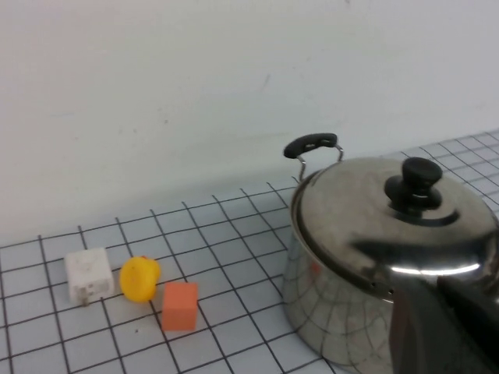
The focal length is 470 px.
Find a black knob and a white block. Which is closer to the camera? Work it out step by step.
Black knob: at (422, 173), depth ≈ 43.5 cm
White block: at (90, 280), depth ≈ 51.3 cm
Depths: 43.5 < 51.3
Answer: black knob
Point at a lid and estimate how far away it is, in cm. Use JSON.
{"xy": [378, 218], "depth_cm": 43.8}
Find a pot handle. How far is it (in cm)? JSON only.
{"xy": [307, 143], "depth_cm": 54.9}
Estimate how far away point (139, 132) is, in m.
0.600
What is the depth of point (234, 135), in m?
0.671
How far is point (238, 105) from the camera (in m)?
0.645
